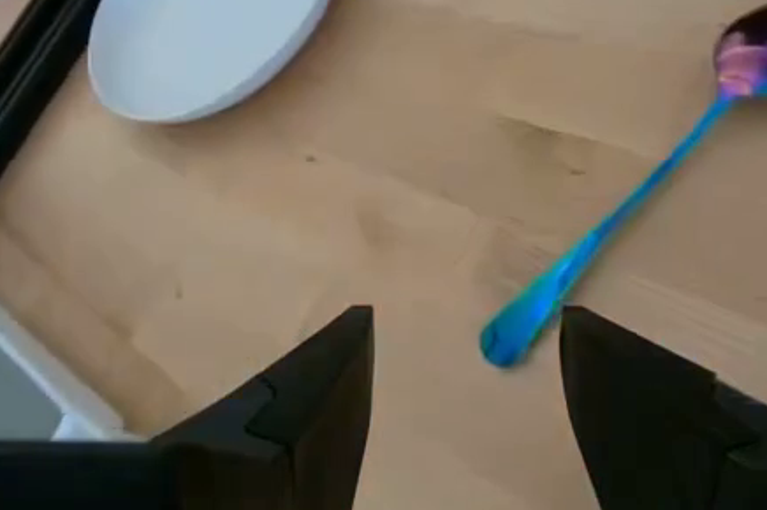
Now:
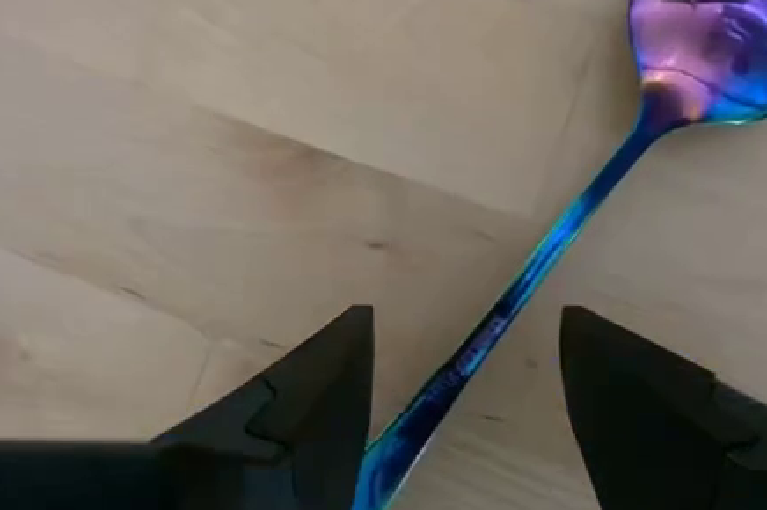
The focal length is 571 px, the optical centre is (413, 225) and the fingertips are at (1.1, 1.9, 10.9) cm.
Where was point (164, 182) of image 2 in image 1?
[465, 145]
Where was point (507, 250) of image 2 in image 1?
[642, 172]
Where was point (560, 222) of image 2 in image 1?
[672, 155]
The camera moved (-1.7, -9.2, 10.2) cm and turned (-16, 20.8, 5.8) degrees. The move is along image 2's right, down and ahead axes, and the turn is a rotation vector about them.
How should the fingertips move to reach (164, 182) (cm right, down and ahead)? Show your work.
Same point in image 1: (465, 145)
Lens distortion: small
With the camera's turn undone = (465, 145) rotated by (16, -20.8, -5.8) degrees = (229, -31)
Parallax in y = -31 - 182 = -213 px
Pixels from centre = -31 - 225 = -256 px
Depth = (focal length * move down - pixels from centre * move ahead) / parallax = (571 * (-9.2) - (-256) * 10.2) / (-213) = (-5253.2 - (-2611.2)) / (-213) = -2642 / (-213) = 12.4 cm
Right of the camera = (x - centre x) * depth / focal length = (164 - 413) * 12.4 / 571 = -5.4 cm
Down from the camera = (y - centre y) * depth / focal length = (182 - 225) * 12.4 / 571 = -0.9 cm
Offset = (right, down, depth) - fingertips = (-5.4, -0.9, 12.4) - (1.1, 1.9, 10.9) = (-6.5, -2.8, 1.5) cm
Between the fingers? no
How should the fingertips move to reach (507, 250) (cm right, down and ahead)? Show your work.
Same point in image 1: (642, 172)
Lens distortion: small
With the camera's turn undone = (642, 172) rotated by (16, -20.8, -5.8) degrees = (416, -2)
Parallax in y = -2 - 250 = -252 px
Pixels from centre = -2 - 225 = -227 px
Depth = (focal length * move down - pixels from centre * move ahead) / parallax = (571 * (-9.2) - (-227) * 10.2) / (-252) = (-5253.2 - (-2315.4)) / (-252) = -2937.8 / (-252) = 11.7 cm
Right of the camera = (x - centre x) * depth / focal length = (507 - 413) * 11.7 / 571 = 1.9 cm
Down from the camera = (y - centre y) * depth / focal length = (250 - 225) * 11.7 / 571 = 0.5 cm
Offset = (right, down, depth) - fingertips = (1.9, 0.5, 11.7) - (1.1, 1.9, 10.9) = (0.8, -1.4, 0.8) cm
Between the fingers? maybe
